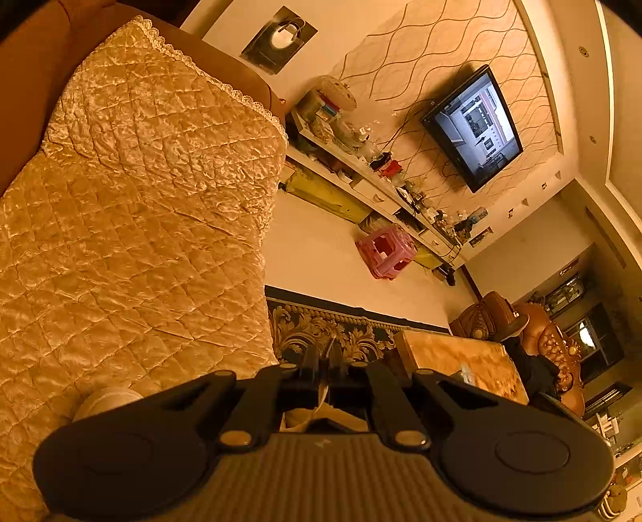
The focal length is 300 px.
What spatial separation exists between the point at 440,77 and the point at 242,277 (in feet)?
6.514

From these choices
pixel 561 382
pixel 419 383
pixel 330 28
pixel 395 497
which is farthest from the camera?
pixel 561 382

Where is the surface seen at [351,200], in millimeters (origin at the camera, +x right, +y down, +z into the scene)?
(184, -537, 1971)

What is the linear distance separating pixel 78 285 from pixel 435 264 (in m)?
3.062

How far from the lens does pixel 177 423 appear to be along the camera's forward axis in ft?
0.200

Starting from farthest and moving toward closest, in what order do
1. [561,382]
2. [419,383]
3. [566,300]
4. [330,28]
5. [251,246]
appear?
1. [566,300]
2. [561,382]
3. [330,28]
4. [251,246]
5. [419,383]

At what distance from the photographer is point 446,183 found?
244.3 cm

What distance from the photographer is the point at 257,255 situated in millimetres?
592

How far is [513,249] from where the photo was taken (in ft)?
11.716

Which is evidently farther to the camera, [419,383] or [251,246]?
[251,246]

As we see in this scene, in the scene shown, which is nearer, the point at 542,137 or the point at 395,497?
the point at 395,497

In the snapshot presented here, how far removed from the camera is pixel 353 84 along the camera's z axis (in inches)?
60.29

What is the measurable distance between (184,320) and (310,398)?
1.120ft

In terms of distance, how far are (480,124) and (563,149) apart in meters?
1.502

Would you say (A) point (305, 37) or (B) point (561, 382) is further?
(B) point (561, 382)

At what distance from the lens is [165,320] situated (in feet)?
1.170

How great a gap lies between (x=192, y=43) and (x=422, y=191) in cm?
228.6

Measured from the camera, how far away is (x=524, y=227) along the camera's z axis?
3.468 m

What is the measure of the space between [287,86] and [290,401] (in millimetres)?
1737

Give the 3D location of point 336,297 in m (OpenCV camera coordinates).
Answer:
(0.063, 0.089, 1.488)

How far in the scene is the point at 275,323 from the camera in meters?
1.088

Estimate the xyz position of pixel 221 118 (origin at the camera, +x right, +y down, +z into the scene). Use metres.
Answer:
(-0.210, -0.327, 0.518)

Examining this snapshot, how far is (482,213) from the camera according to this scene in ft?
9.611
